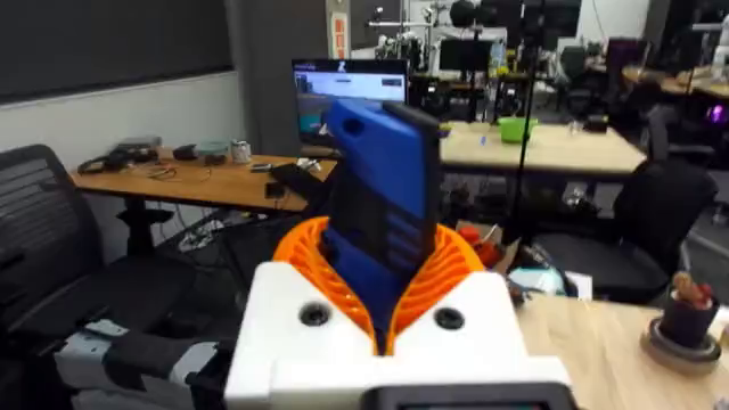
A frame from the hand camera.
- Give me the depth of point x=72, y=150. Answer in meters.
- Looks like 2.010 m.
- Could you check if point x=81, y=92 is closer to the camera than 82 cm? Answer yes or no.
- no
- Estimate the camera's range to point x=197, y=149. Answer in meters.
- It's about 2.064 m away.
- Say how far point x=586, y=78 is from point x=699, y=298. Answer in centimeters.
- It comes to 649.7 cm.
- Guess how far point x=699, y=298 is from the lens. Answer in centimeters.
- 69.4 cm from the camera.
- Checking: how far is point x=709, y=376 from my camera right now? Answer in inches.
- That's 27.2 in.
